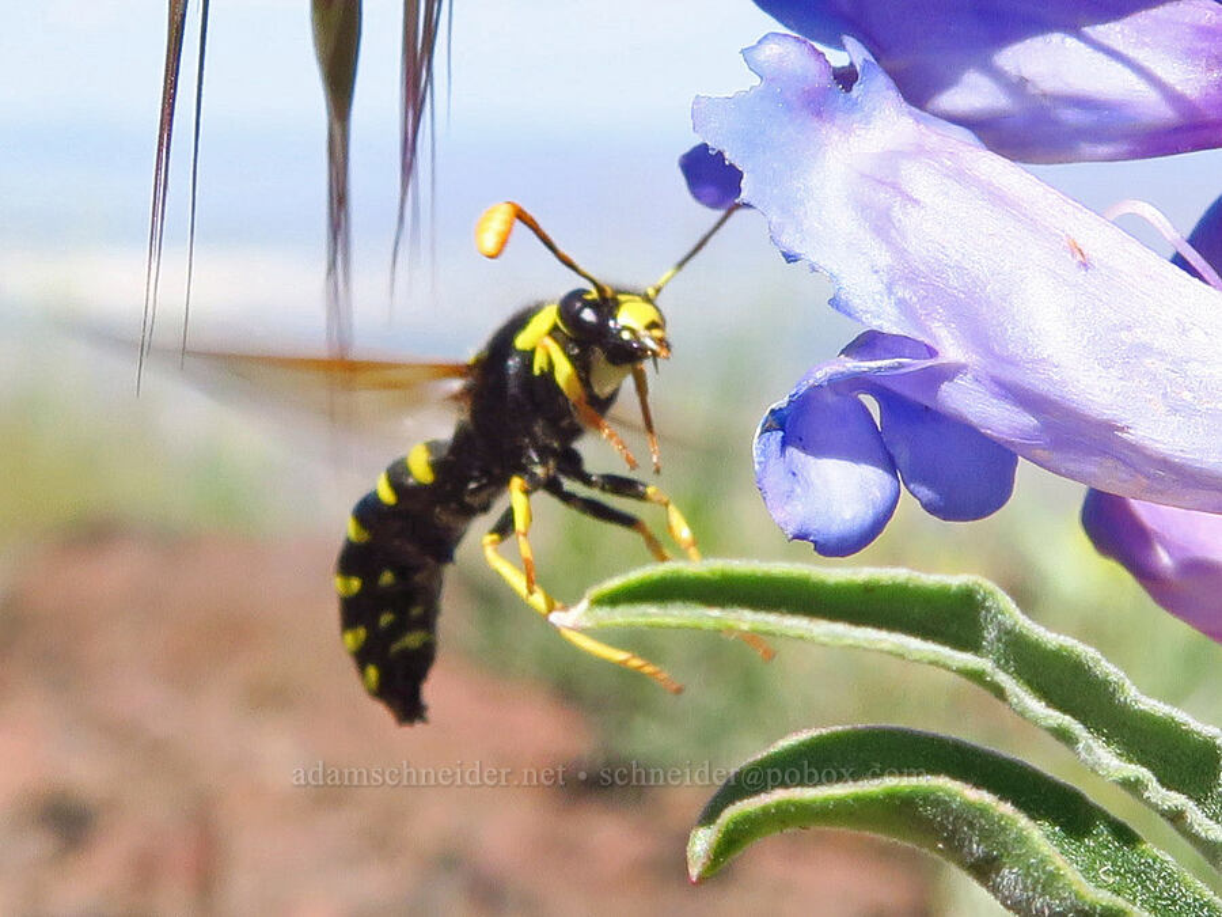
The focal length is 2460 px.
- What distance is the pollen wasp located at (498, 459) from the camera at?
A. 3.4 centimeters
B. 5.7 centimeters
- B.
